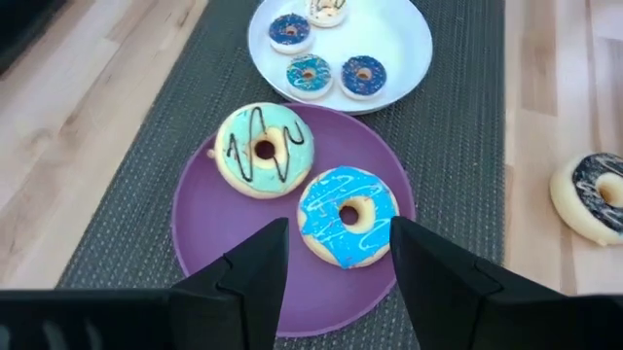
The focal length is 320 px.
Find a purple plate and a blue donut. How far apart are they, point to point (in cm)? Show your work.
Purple plate: at (332, 296), depth ≈ 24.6 cm
Blue donut: at (364, 76), depth ≈ 32.2 cm
Offset in the image plane ≈ 20.0 cm
Depth offset = 32.2 − 24.6 = 7.6 cm
Distance = √(offset in the image plane² + depth offset²) = √(20.0² + 7.6²) = 21.4 cm
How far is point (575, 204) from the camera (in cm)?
26.7
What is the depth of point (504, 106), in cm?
33.7
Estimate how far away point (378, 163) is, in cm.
28.4
